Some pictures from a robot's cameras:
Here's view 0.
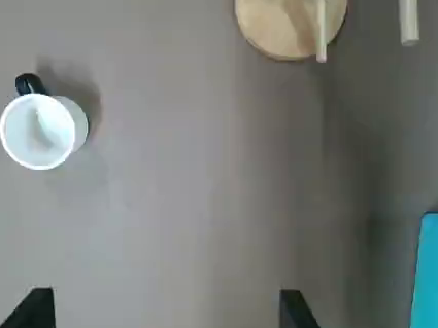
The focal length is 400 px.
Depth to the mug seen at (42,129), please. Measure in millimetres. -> 561 mm
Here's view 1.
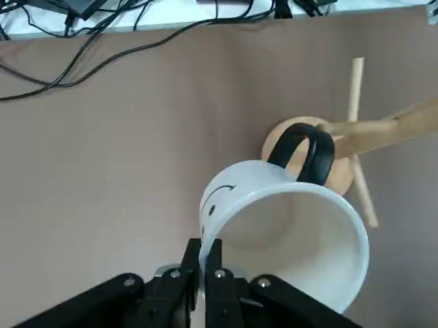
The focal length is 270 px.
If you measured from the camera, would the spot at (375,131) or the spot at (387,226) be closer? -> the spot at (375,131)
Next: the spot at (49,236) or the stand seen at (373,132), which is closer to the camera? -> the stand seen at (373,132)
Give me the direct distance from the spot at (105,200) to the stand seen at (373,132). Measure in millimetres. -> 364 mm
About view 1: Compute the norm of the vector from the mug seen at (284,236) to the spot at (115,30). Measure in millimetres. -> 448 mm
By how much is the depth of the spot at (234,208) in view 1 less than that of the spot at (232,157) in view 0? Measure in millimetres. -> 465 mm
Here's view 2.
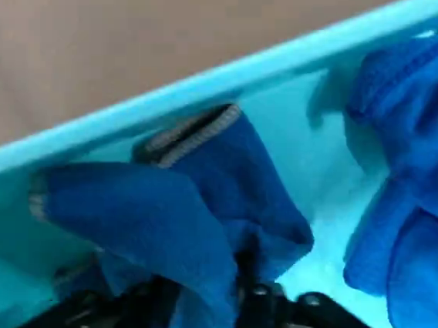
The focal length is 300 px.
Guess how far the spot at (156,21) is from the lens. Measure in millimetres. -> 140 mm
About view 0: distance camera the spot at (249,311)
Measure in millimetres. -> 641 mm
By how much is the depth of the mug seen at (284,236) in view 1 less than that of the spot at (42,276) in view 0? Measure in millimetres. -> 403 mm
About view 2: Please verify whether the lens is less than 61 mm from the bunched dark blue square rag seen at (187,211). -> nope
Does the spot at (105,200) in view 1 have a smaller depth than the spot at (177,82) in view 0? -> yep
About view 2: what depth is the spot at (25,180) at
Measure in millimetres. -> 134 mm
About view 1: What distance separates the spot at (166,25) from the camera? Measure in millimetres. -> 460 mm
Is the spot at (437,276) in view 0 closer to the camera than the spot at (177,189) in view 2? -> nope
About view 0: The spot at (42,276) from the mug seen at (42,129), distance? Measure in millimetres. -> 230 mm
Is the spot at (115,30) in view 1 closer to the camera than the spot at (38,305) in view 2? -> nope
